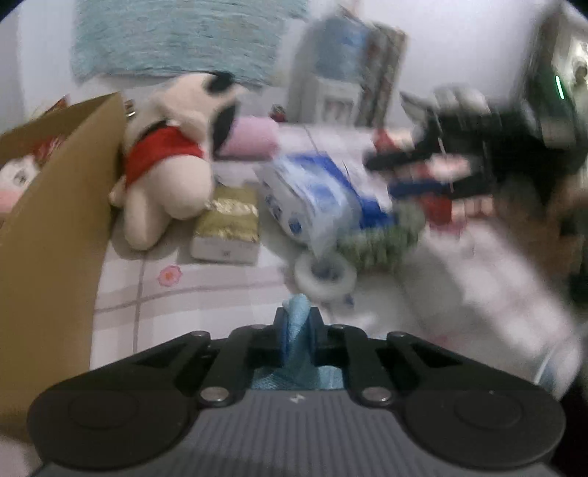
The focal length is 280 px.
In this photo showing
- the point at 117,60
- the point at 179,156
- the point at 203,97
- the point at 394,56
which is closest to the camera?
the point at 179,156

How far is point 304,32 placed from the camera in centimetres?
118.3

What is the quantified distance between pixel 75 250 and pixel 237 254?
0.13 meters

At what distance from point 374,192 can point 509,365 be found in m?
0.24

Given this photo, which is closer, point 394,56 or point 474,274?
point 474,274

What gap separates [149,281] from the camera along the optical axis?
0.19 m

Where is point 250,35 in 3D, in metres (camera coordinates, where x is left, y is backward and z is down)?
(0.243, -1.129, -1.155)

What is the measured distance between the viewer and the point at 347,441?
45 mm

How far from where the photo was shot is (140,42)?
3.122 feet

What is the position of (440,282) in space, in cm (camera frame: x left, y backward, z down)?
(-12.8, -21.9, 2.9)

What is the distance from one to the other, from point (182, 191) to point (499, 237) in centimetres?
36.1

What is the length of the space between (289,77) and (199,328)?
1607mm

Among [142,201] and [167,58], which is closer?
[142,201]

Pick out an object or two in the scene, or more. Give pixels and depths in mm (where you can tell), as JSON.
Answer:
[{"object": "gold-topped box", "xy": [228, 229], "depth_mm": 194}, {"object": "white tape roll", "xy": [330, 276], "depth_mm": 209}, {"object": "blue-and-white plastic pack", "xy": [312, 191], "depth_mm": 202}, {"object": "light blue cloth", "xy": [298, 323]}, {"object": "red shirt", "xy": [161, 145], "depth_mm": 180}, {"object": "cardboard box", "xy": [55, 239]}]

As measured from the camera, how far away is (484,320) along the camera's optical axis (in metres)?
0.19

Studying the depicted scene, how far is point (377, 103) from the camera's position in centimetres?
143.3

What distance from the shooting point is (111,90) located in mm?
1092

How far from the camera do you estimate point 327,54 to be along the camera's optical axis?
3.914ft
